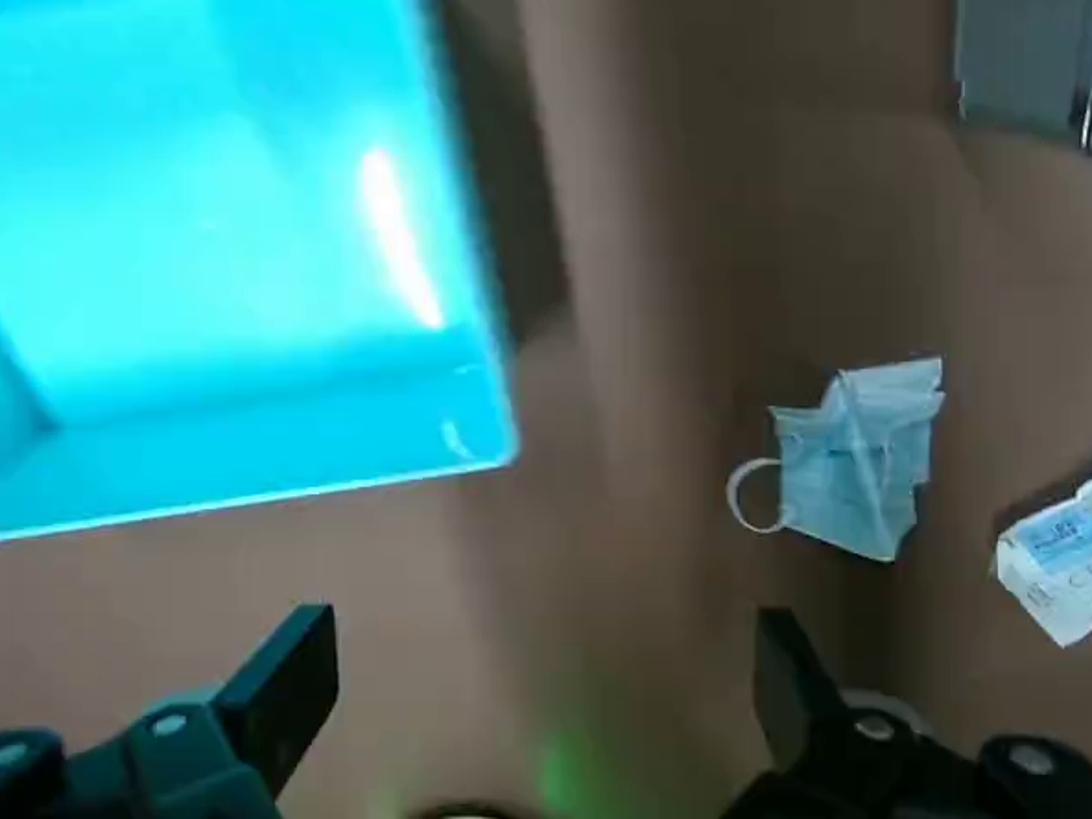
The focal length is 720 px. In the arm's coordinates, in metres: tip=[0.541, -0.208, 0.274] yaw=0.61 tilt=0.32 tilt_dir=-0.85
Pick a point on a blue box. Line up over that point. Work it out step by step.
Blue box: at (246, 312)
Going straight down, the gripper lands at: (562, 268)
Offset right in the picture ≈ -0.183 m
Offset up in the picture ≈ -0.023 m
Picture right, in the arm's axes = (cos(yaw), sin(yaw)) = (cos(0.61), sin(0.61)) = (0.820, 0.573)
Picture up, in the arm's axes = (-sin(yaw), cos(yaw)) = (-0.573, 0.820)
Move = offset right · picture right + offset up · picture up = -0.183 · (0.820, 0.573) + (-0.023) · (-0.573, 0.820) = (-0.137, -0.124) m
New position = tip + move = (0.541, -0.208) + (-0.137, -0.124) = (0.404, -0.332) m
Length of the move = √((-0.137)² + (-0.124)²) = 0.185 m
Lined up to begin with (within 0.02 m)? 0.185 ≥ 0.02, so no
